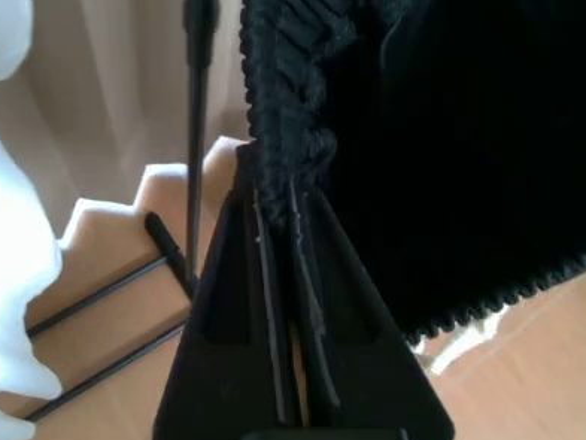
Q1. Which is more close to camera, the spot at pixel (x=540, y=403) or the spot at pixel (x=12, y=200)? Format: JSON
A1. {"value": "spot at pixel (x=12, y=200)"}

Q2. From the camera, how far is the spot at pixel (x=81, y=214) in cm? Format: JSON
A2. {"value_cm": 114.9}

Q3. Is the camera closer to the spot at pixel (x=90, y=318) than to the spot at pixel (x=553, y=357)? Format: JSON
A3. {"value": true}

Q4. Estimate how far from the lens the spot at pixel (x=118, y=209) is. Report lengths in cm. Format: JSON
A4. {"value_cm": 117.9}

